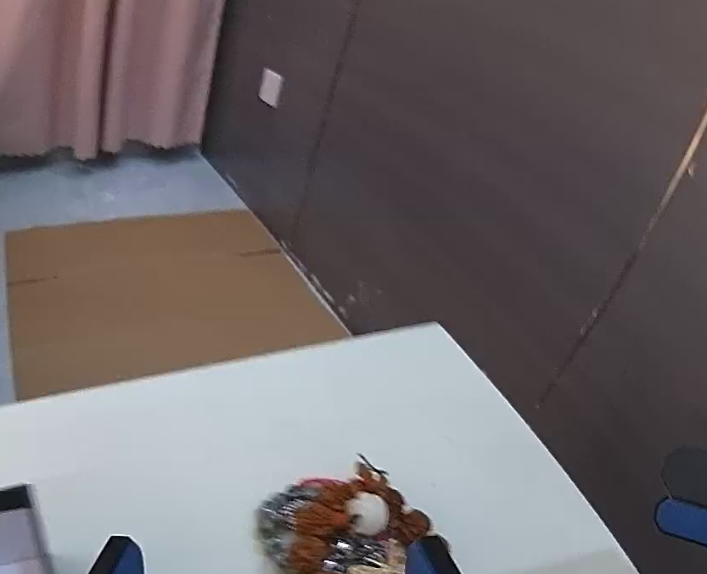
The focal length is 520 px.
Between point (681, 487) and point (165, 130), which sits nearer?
point (681, 487)

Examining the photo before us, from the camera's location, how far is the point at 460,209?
0.861 m

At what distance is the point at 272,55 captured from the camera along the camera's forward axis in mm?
1300

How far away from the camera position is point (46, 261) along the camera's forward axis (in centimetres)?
105.3

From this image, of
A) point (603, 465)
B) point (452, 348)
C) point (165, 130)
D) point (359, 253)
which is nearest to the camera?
point (452, 348)

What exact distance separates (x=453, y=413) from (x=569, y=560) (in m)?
0.126

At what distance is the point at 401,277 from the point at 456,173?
23.9 centimetres

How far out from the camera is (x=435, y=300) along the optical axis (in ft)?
3.036

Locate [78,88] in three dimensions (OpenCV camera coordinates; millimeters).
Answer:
(-743, -617, 1286)

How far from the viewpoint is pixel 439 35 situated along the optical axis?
0.849 meters

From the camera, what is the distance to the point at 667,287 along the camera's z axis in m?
0.579

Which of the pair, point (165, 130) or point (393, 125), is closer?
point (393, 125)

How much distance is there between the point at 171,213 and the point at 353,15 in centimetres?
71.4

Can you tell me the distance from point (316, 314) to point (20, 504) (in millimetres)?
998

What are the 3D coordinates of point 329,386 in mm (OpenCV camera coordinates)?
(-15, 64, 333)

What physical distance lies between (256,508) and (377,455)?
0.083 meters

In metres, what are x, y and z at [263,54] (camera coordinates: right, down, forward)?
(-0.218, -0.655, 1.337)

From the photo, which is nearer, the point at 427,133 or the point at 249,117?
the point at 427,133

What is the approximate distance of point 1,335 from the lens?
834mm

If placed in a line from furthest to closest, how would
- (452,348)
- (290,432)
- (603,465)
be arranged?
(603,465)
(452,348)
(290,432)

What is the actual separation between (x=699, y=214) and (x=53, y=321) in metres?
1.081

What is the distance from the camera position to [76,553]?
7.45 inches

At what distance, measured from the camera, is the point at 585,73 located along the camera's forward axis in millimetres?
643
